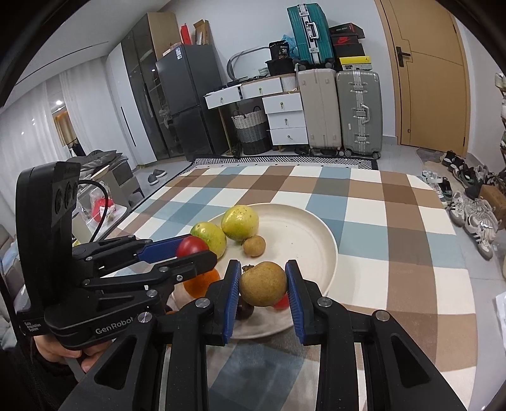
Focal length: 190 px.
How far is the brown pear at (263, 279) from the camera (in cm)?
11.2
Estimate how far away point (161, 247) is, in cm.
16.2
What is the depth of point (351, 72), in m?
0.996
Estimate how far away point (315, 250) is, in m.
0.226
